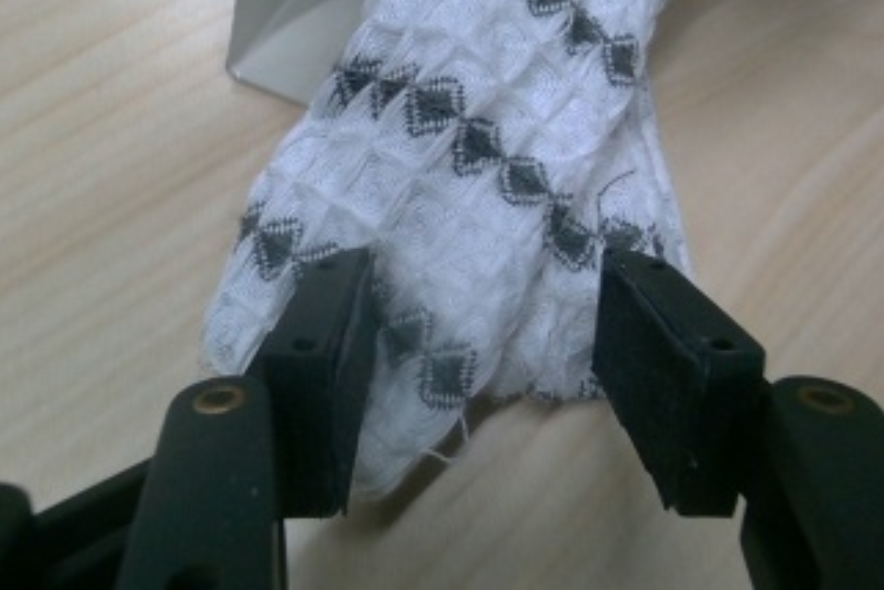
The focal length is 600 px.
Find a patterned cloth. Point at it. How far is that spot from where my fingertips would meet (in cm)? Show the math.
Where the fingertips would meet: pixel (478, 299), depth ≈ 11.4 cm
Patterned cloth: pixel (491, 164), depth ≈ 10.1 cm
Forward = object depth − fingertip depth = 10.1 − 11.4 = -1.3 cm
Right of the fingertips ≈ 0.1 cm
Down from the fingertips ≈ -2.4 cm
Straight-line distance = √(forward² + right² + down²) = √((-1.3)² + 0.1² + (-2.4)²) = 2.7 cm
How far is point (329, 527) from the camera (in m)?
0.102
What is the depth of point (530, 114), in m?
0.106
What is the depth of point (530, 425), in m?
0.112
